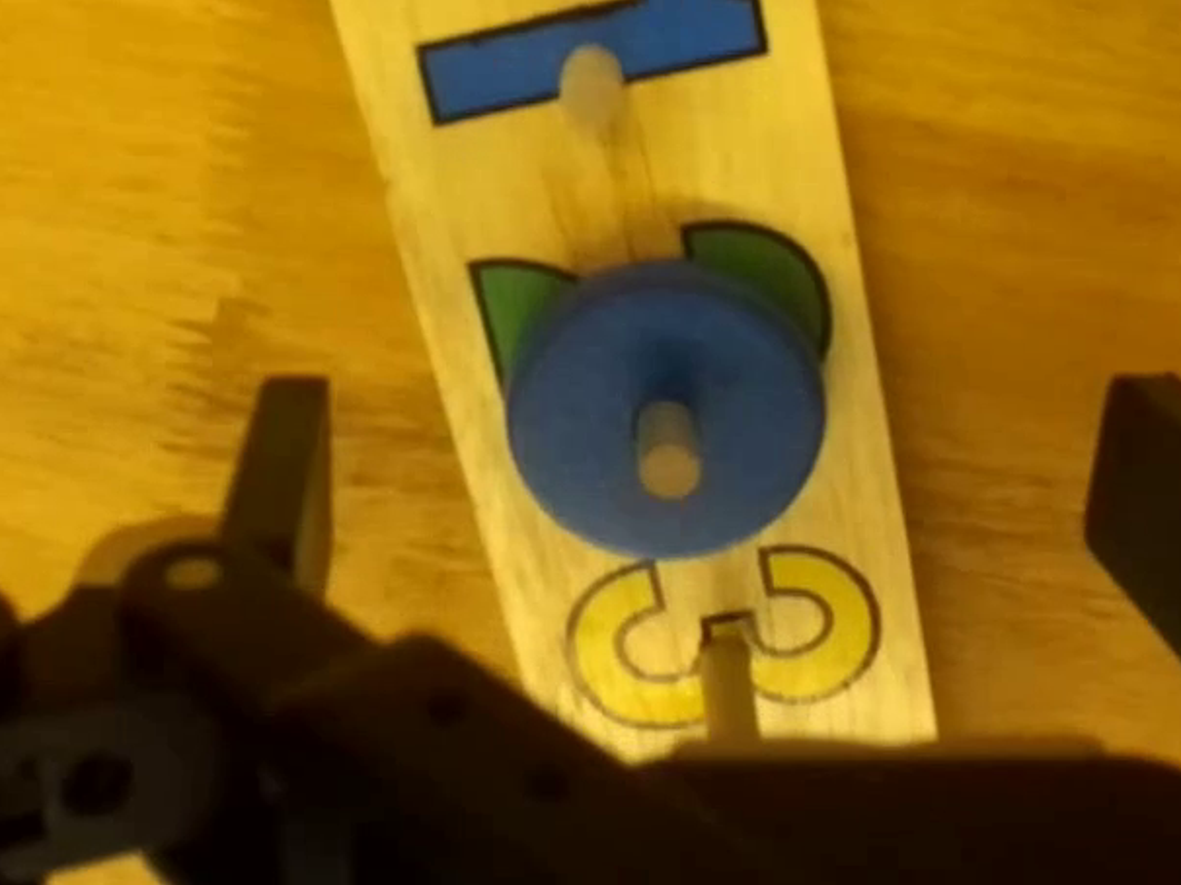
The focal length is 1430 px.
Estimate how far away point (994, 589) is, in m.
0.20
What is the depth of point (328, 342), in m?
0.19
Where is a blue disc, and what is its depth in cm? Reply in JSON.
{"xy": [657, 336], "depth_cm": 17.1}
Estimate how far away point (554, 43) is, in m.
0.17
